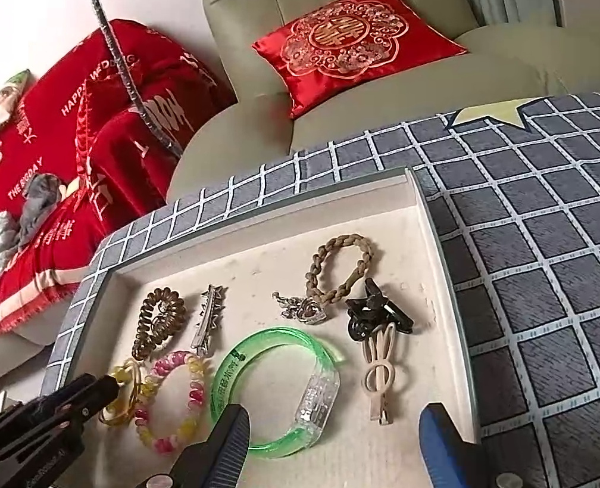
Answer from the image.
[request] The surface at column 567, row 114 vs the surface at column 336, row 72: is the first one farther from the camera? Answer yes or no.
[reply] no
[request] How far is the surface at column 565, row 185 from the surface at column 96, row 361? Use a full sentence.
[reply] As the crow flies, the surface at column 565, row 185 to the surface at column 96, row 361 is 16.1 inches.
[request] How far off is the surface at column 96, row 361 from whoever took this picture? Use a full sentence.
[reply] In this image, the depth of the surface at column 96, row 361 is roughly 10.9 inches.
[request] Camera distance of the surface at column 204, row 75? Use a full sentence.
[reply] Relative to the camera, the surface at column 204, row 75 sits at a depth of 52.2 inches.
[request] The surface at column 108, row 160 nearer to the lens than the surface at column 565, row 185? Answer yes or no.
[reply] no
[request] How far back from the lens is the surface at column 108, row 308? Use a full sentence.
[reply] In camera coordinates, the surface at column 108, row 308 has a depth of 12.3 inches.
[request] What distance separates the surface at column 108, row 308 from the surface at column 336, row 72? Use a full sentence.
[reply] Measured in 3D, the distance from the surface at column 108, row 308 to the surface at column 336, row 72 is 25.7 inches.
